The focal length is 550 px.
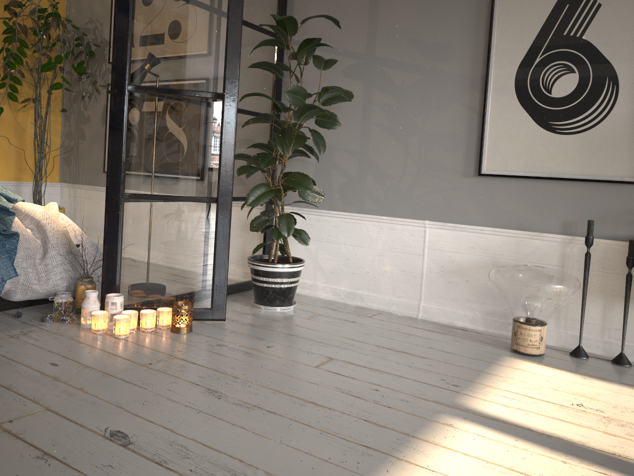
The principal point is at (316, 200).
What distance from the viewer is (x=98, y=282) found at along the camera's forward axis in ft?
10.7

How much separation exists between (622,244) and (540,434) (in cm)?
131

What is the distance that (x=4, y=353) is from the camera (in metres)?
2.29

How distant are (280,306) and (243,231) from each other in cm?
66

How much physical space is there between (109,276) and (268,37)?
193 centimetres

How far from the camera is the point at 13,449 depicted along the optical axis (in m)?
1.55

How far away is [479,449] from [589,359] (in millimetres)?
1330

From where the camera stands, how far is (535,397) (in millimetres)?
2184

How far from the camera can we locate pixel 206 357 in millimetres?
2408

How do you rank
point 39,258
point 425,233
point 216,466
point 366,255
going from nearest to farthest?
point 216,466 < point 39,258 < point 425,233 < point 366,255

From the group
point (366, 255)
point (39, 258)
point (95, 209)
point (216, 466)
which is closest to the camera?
point (216, 466)

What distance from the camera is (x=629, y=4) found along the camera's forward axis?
8.98 ft

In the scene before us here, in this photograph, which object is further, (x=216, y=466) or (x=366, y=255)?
(x=366, y=255)

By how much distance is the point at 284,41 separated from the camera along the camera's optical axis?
3.20m

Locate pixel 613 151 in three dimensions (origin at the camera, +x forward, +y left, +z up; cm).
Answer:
(278, -150, 25)

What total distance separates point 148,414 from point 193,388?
257 mm

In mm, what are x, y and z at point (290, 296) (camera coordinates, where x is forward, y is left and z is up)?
(3326, 164, -583)

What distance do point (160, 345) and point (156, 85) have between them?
131 centimetres

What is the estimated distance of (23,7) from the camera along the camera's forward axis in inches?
179

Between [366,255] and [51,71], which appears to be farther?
[51,71]

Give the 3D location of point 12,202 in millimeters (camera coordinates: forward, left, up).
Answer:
(3196, 1775, -14)

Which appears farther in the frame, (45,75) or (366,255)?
(45,75)

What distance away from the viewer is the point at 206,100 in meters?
2.89
